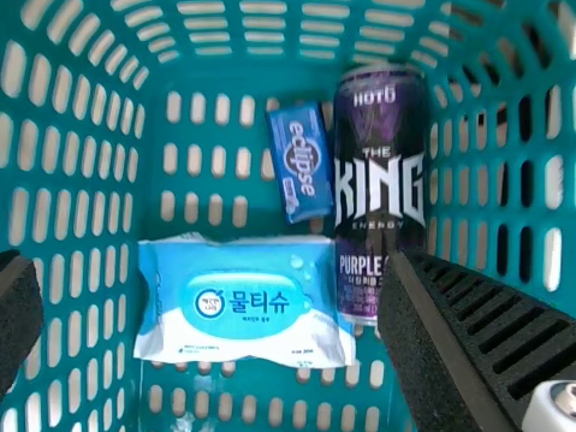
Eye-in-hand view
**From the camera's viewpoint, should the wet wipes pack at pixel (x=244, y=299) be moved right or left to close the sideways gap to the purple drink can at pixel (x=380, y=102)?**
right

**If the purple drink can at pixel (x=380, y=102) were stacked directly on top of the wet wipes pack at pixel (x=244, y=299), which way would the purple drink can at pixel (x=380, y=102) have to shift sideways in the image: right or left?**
left

